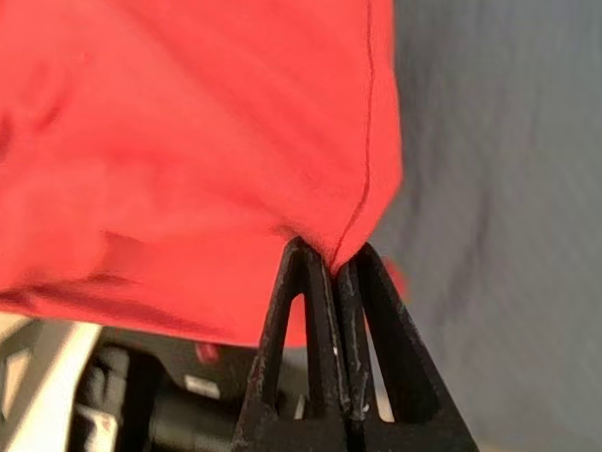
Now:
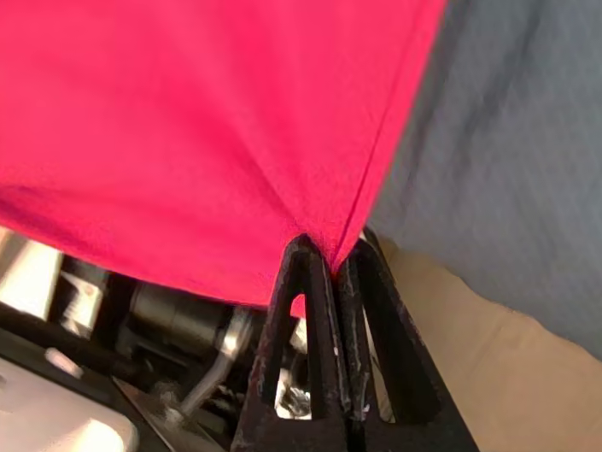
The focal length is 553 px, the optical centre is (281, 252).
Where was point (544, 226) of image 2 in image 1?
[523, 396]
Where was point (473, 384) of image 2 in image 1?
out of view
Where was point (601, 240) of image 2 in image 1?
[581, 407]
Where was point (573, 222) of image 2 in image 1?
[550, 393]
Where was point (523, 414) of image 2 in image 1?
out of view
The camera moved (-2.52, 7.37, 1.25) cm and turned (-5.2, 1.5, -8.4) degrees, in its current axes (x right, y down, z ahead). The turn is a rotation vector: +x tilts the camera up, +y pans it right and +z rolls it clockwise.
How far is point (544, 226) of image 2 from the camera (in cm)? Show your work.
In image 1: (523, 396)
Lens distortion: small
Without the rotation = (523, 396) rotated by (5.2, -1.5, 8.4) degrees = (482, 374)
Disparity in y = 374 - 226 = 148 px
Pixels from centre = 374 - 252 = 122 px
Depth = (focal length * move down - pixels from centre * move ahead) / disparity = (553 * 7.37 - 122 * 1.25) / 148 = (4075.61 - 152.5) / 148 = 3923.11 / 148 = 26.5 cm
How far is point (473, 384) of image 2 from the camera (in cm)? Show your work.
In image 1: out of view, so can't triangulate
Depth by eye: about 82.7 cm
